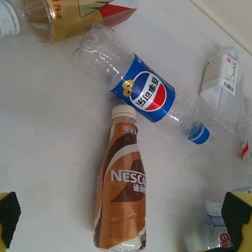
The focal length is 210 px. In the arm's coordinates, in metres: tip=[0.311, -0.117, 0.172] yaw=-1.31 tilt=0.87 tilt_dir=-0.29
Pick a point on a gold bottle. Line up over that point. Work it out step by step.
Gold bottle: pixel (68, 13)
Going straight down, the gripper lands at: (43, 190)
Gap right in the image ≈ -0.002 m
Gap up in the image ≈ 0.180 m
Image right, in the arm's axes = (cos(yaw), sin(yaw)) = (cos(-1.31), sin(-1.31)) = (0.258, -0.966)
Image up, in the arm's axes = (-sin(yaw), cos(yaw)) = (0.966, 0.258)
Move = gap right × image right + gap up × image up = -0.002 × (0.258, -0.966) + 0.180 × (0.966, 0.258) = (0.173, 0.048) m
Target = tip + move = (0.311, -0.117) + (0.173, 0.048) = (0.484, -0.069) m
Distance to move = √(0.173² + 0.048²) = 0.180 m
Lined up to begin with (within 0.02 m)? 0.180 ≥ 0.02, so no
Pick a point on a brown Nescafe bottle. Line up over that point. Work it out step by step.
Brown Nescafe bottle: pixel (120, 194)
Going straight down, the gripper lands at: (43, 190)
Gap right in the image ≈ 0.063 m
Gap up in the image ≈ -0.004 m
Image right, in the arm's axes = (cos(yaw), sin(yaw)) = (cos(-1.31), sin(-1.31)) = (0.258, -0.966)
Image up, in the arm's axes = (-sin(yaw), cos(yaw)) = (0.966, 0.258)
Move = gap right × image right + gap up × image up = 0.063 × (0.258, -0.966) + (-0.004) × (0.966, 0.258) = (0.012, -0.062) m
Target = tip + move = (0.311, -0.117) + (0.012, -0.062) = (0.323, -0.179) m
Distance to move = √(0.012² + (-0.062)²) = 0.063 m
Lined up to begin with (within 0.02 m)? 0.063 ≥ 0.02, so no
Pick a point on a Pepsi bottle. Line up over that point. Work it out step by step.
Pepsi bottle: pixel (150, 97)
Going straight down, the gripper lands at: (43, 190)
Gap right in the image ≈ 0.110 m
Gap up in the image ≈ 0.110 m
Image right, in the arm's axes = (cos(yaw), sin(yaw)) = (cos(-1.31), sin(-1.31)) = (0.258, -0.966)
Image up, in the arm's axes = (-sin(yaw), cos(yaw)) = (0.966, 0.258)
Move = gap right × image right + gap up × image up = 0.110 × (0.258, -0.966) + 0.110 × (0.966, 0.258) = (0.135, -0.078) m
Target = tip + move = (0.311, -0.117) + (0.135, -0.078) = (0.446, -0.195) m
Distance to move = √(0.135² + (-0.078)²) = 0.156 m
Lined up to begin with (within 0.02 m)? 0.156 ≥ 0.02, so no
